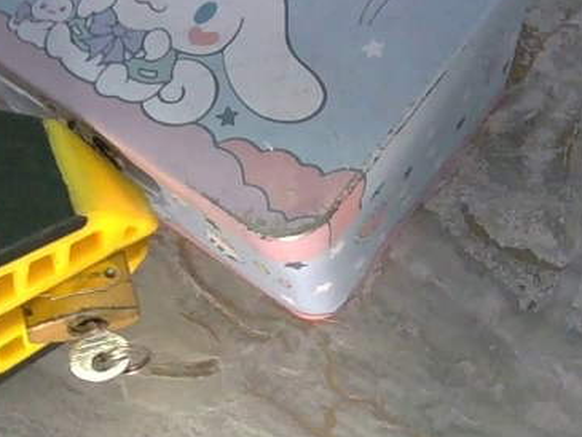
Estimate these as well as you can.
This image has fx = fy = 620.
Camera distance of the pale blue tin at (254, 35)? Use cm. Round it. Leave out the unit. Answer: 17
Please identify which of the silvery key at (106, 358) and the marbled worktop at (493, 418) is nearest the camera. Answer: silvery key
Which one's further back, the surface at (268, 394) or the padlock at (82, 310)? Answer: surface at (268, 394)
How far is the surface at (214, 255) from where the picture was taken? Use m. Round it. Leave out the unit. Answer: 0.22
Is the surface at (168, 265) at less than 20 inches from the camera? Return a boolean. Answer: True
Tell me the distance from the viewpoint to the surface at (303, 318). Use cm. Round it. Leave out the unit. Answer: 21
